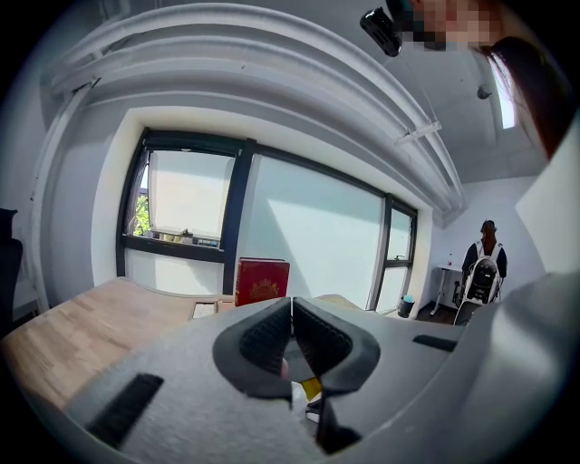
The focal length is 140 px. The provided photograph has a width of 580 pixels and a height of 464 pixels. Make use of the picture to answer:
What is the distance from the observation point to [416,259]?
164.5cm

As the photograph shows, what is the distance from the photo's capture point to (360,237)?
139.6 cm

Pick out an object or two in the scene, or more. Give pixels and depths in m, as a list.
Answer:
- red case (262, 281): 0.431 m

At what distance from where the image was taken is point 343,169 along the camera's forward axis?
3.926ft

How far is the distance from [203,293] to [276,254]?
0.67m

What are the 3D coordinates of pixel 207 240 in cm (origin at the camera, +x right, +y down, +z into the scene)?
(-65.2, 7.6, 97.6)

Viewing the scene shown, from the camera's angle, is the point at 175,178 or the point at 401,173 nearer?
the point at 175,178

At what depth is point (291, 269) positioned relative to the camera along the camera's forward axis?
1.16 metres

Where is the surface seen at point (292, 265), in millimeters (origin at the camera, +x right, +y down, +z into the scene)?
(18, 298, 1166)

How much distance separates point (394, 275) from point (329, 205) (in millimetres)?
1450

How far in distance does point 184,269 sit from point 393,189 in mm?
2170

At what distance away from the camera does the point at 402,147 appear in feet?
2.87

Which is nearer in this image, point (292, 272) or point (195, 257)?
point (195, 257)

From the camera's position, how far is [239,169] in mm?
920

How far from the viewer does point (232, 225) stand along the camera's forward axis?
0.91 metres

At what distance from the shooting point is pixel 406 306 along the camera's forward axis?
1.42 metres

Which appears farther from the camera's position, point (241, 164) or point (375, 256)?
point (375, 256)

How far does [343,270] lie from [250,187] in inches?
46.93
